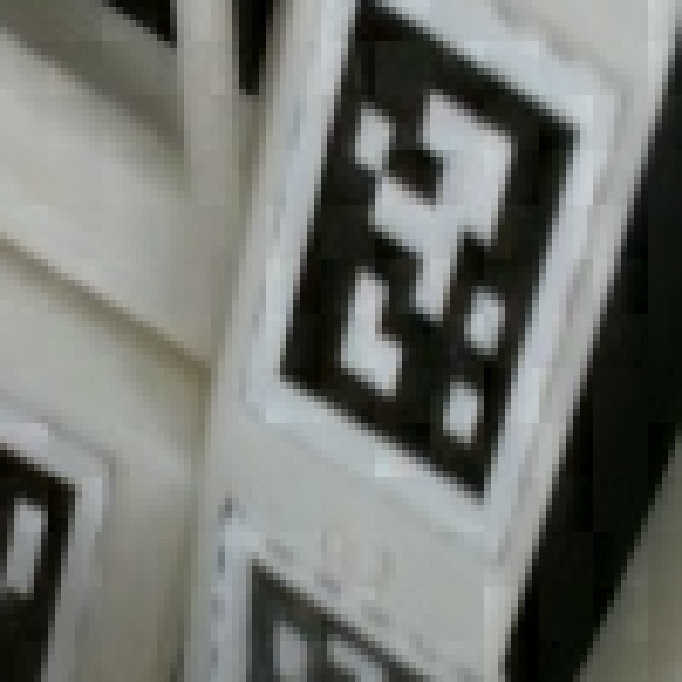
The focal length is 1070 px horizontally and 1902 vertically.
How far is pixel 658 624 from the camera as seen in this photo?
197 millimetres

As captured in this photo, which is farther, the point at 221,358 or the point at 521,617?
the point at 521,617

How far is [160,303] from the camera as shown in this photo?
103 mm

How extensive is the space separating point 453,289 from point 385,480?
0.039 ft

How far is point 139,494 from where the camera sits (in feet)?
0.33

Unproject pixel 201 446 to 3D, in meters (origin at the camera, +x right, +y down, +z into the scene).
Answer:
(-0.013, 0.006, 0.101)

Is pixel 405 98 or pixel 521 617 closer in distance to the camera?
pixel 405 98

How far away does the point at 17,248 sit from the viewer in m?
0.10

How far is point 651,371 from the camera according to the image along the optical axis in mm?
205

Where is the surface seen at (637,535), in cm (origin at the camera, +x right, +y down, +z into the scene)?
(5.7, 2.1, 21.1)

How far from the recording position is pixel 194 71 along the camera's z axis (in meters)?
0.10

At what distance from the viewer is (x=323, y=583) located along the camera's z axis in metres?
0.10

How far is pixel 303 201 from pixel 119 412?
2.1 cm

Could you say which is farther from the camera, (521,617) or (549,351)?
(521,617)

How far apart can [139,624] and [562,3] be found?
0.164ft

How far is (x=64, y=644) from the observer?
0.10m

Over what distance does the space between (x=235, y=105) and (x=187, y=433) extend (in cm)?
1.8

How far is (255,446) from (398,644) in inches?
0.67

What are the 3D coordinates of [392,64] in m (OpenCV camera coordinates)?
(0.004, -0.013, 0.095)

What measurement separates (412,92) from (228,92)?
0.02 metres

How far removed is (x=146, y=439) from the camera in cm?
10.0
